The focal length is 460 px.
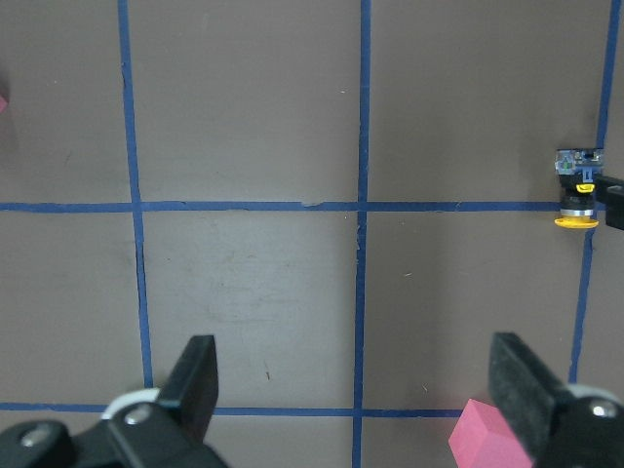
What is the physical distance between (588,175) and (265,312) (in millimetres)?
350

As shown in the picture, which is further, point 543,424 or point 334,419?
point 334,419

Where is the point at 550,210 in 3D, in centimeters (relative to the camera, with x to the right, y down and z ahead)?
(23.8, -2.3, 47.1)

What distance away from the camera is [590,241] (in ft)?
1.563

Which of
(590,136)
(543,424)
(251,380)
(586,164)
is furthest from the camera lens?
(251,380)

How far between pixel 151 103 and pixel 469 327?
0.408m

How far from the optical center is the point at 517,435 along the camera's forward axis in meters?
0.124

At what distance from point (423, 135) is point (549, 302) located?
22.7 centimetres

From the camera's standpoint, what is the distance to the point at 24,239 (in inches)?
19.24

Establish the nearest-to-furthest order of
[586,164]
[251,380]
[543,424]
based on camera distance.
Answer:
[543,424] < [586,164] < [251,380]

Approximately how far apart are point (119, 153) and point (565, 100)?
1.488 feet

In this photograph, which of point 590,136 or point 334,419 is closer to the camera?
point 590,136

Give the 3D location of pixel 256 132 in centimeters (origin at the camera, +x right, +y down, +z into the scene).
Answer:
(-6.4, -10.2, 46.3)

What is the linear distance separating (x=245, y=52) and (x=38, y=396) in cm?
45.0

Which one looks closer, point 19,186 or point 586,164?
point 586,164

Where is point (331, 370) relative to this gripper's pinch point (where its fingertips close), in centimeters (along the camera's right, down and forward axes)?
(0.1, 11.5, 35.0)

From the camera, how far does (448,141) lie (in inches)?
18.12

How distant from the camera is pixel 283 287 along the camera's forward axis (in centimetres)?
49.3

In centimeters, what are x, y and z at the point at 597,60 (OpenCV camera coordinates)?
(27.0, -16.7, 44.2)

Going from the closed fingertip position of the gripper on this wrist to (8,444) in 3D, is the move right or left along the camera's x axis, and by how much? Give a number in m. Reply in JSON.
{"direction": "left", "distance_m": 0.074}

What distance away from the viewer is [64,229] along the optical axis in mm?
486

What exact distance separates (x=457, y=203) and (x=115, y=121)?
14.19 inches

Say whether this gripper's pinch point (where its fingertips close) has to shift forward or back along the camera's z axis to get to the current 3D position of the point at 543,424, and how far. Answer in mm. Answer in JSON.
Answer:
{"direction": "back", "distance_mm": 50}

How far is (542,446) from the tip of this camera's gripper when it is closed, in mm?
70

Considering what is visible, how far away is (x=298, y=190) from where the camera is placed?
473mm

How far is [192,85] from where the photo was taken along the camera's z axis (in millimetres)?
456

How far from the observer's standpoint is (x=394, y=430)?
0.521 m
